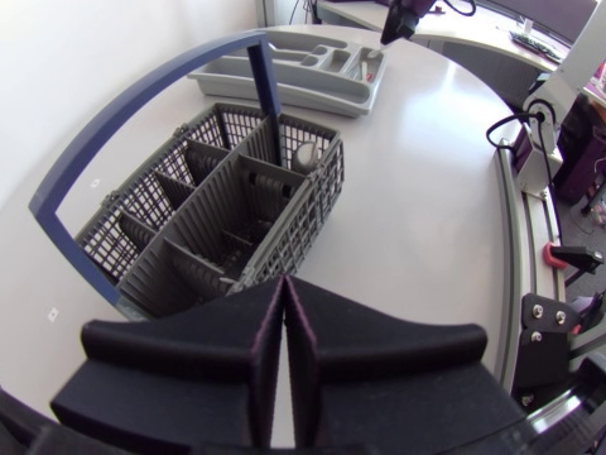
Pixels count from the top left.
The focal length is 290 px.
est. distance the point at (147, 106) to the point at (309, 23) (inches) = 44.9
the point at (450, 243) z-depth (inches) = 12.4
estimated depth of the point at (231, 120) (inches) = 11.9
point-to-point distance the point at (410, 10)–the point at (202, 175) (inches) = 14.8
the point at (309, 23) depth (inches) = 48.2
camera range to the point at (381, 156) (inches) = 15.7
